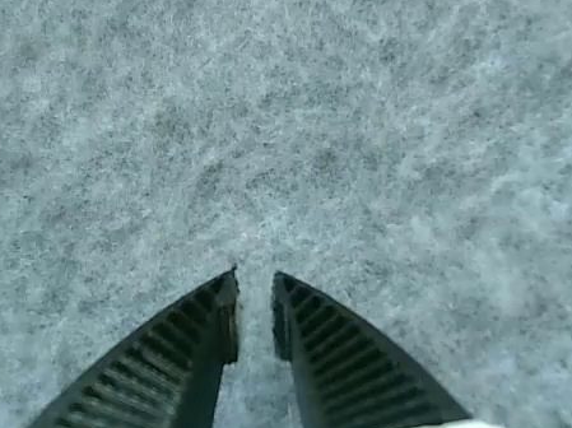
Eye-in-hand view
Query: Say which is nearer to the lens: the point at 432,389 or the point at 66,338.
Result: the point at 432,389
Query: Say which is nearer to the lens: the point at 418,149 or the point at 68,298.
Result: the point at 418,149
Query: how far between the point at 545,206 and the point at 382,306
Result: 40 millimetres
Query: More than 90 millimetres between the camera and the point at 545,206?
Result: yes
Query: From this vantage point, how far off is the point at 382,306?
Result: 130 millimetres
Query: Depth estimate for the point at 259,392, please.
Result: 136 millimetres
